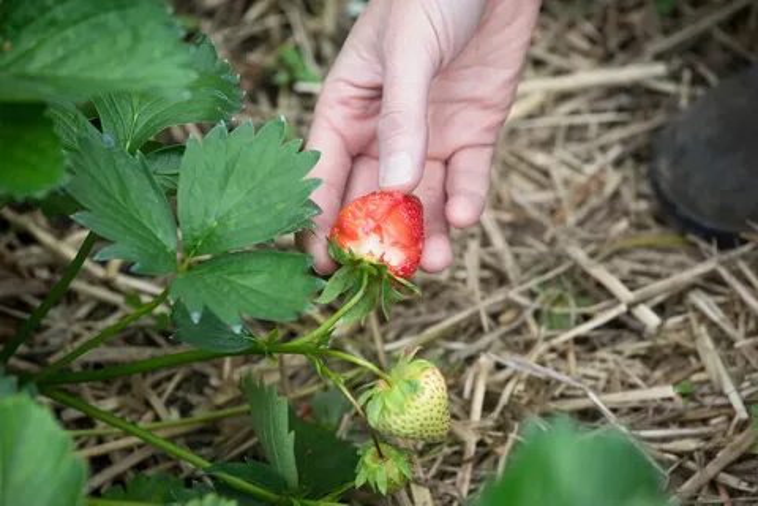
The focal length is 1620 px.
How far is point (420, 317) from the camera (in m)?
0.799
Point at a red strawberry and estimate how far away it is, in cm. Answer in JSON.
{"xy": [382, 230], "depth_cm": 63.1}
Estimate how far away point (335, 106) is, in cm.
75.6
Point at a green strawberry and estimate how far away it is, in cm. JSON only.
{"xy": [411, 402], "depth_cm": 59.1}
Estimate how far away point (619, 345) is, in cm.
77.8
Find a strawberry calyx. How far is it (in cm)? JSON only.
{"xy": [363, 285], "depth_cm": 61.4}
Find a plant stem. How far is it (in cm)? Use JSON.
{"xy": [191, 359], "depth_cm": 62.0}
